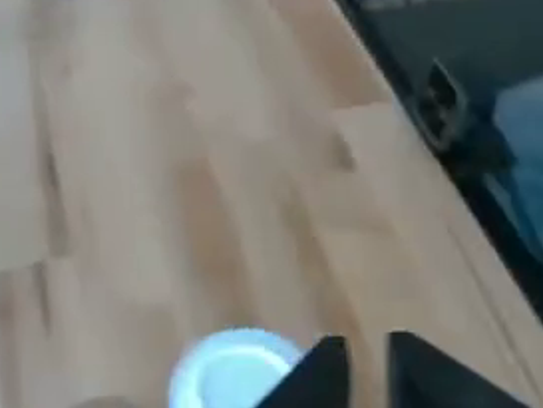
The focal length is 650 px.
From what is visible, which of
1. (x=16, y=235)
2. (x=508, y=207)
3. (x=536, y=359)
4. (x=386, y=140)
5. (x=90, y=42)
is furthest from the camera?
(x=90, y=42)

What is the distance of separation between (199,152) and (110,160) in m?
0.05

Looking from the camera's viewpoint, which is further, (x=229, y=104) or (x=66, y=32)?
(x=66, y=32)

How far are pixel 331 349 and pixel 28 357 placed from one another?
0.831ft

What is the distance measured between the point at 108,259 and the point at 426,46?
287 mm

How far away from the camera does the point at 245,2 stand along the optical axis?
0.50 m

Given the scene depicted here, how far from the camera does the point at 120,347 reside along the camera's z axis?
1.036 feet

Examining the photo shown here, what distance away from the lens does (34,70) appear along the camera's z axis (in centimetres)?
44.1

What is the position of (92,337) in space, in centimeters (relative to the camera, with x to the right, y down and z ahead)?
(-8.8, 6.6, 31.8)

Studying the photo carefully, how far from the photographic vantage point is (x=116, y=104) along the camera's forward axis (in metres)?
0.42

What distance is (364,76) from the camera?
457mm

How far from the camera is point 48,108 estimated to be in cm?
41.8

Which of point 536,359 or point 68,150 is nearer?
point 536,359

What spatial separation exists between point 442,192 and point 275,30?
18.2 cm

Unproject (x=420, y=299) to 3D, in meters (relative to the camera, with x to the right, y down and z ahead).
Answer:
(0.081, 0.052, 0.342)

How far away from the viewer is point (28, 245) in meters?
0.35

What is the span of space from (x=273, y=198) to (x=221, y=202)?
30mm

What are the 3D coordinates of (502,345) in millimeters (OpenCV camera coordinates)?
(121, 74, 327)

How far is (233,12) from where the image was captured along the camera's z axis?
1.619ft

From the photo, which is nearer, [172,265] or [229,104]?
[172,265]

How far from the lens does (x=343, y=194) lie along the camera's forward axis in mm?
387

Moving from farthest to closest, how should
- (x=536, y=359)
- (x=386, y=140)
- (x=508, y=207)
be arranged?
(x=386, y=140)
(x=508, y=207)
(x=536, y=359)

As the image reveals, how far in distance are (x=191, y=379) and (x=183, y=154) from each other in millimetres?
224
